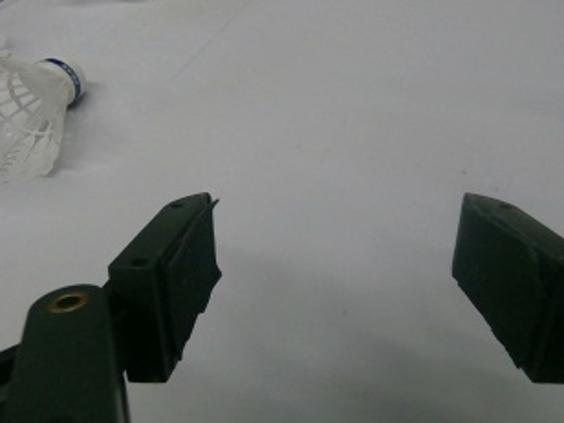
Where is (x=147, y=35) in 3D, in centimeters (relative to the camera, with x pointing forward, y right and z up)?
(28.8, -9.5, 12.6)

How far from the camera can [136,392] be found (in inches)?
4.91

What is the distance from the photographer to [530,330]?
0.072 metres

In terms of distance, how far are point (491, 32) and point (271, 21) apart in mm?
142

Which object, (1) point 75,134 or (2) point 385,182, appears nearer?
(2) point 385,182

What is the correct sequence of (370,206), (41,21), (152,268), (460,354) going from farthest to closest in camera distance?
(41,21), (370,206), (460,354), (152,268)

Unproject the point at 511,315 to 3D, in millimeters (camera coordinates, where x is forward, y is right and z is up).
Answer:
(78, 46, -21)

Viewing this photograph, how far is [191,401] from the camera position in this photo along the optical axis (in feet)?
0.395

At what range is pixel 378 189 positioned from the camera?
6.40 inches

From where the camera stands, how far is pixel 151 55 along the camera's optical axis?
0.874 ft

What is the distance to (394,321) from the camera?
4.98 inches

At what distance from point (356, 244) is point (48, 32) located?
309 mm

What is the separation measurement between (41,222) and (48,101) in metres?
0.067

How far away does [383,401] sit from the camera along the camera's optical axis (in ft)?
0.367

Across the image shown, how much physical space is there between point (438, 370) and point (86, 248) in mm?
139

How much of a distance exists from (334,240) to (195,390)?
0.069 metres

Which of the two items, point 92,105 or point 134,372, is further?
point 92,105

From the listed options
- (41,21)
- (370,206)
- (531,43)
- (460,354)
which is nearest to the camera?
(460,354)

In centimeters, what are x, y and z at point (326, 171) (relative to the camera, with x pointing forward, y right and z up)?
(17.4, 2.0, 1.8)

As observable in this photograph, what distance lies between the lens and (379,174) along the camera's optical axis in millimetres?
168

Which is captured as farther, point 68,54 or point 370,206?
point 68,54

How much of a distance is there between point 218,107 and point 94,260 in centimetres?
10.3

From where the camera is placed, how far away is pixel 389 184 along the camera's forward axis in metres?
0.164
